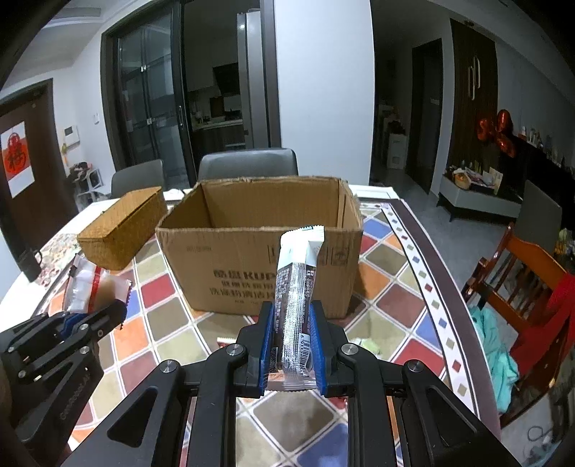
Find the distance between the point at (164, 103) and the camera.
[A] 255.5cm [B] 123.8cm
[B] 123.8cm
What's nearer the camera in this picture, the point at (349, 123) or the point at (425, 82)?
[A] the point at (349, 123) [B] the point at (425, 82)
[A] the point at (349, 123)
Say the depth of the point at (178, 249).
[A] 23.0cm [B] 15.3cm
[A] 23.0cm
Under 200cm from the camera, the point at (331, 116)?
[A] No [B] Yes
[B] Yes
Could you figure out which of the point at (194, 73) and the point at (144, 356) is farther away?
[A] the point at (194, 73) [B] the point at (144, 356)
[A] the point at (194, 73)
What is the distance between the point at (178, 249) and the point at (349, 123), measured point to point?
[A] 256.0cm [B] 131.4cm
[B] 131.4cm
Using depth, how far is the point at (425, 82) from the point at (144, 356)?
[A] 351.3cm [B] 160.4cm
[A] 351.3cm
